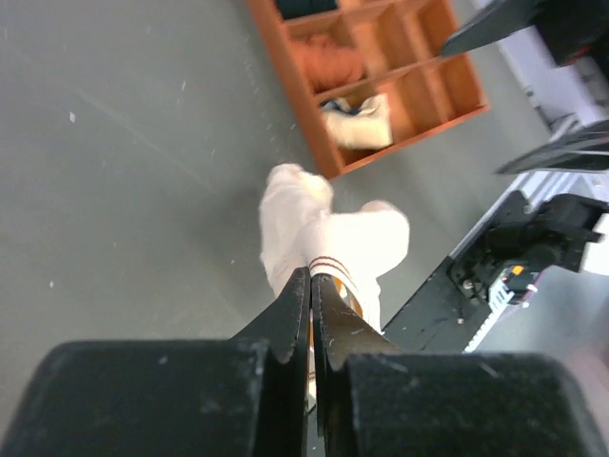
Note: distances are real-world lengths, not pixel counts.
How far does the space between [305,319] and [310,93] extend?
35.7 centimetres

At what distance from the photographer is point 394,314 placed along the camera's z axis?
0.488m

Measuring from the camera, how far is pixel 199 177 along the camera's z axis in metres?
0.402

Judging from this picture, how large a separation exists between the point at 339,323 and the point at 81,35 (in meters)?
0.422

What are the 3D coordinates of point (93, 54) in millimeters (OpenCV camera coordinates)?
(-217, -175, 369)

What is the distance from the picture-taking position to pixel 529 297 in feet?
1.940

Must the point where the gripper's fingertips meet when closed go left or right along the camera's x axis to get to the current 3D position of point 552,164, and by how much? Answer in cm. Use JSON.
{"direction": "right", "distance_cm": 15.3}

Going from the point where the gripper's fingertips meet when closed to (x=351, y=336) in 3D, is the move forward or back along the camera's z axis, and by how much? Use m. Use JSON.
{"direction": "back", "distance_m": 0.070}

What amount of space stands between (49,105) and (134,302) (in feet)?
0.675

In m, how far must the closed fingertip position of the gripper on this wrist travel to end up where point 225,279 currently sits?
0.274

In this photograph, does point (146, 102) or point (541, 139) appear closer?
point (146, 102)

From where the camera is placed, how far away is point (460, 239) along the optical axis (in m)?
0.542

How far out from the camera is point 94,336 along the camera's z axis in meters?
0.353

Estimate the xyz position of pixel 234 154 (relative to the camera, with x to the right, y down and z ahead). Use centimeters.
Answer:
(-8.4, -8.4, 41.8)

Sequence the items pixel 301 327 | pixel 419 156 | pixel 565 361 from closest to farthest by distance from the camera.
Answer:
pixel 301 327, pixel 419 156, pixel 565 361

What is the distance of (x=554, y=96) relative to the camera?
661 millimetres

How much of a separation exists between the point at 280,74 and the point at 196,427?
0.459m

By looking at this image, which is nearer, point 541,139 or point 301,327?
point 301,327

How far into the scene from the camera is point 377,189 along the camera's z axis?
1.608 ft

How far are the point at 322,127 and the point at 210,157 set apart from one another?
0.418 feet

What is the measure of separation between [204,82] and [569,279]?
65.5cm

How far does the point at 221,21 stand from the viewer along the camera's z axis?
0.423 metres

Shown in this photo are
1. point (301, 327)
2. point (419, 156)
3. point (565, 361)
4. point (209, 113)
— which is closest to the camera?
point (301, 327)

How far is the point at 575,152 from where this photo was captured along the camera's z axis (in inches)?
8.76

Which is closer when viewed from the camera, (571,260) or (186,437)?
(186,437)

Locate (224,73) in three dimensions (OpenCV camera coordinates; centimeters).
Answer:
(-9.7, -17.6, 42.0)

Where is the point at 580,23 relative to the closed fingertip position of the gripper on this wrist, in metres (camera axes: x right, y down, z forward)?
(0.174, -0.152, 0.088)
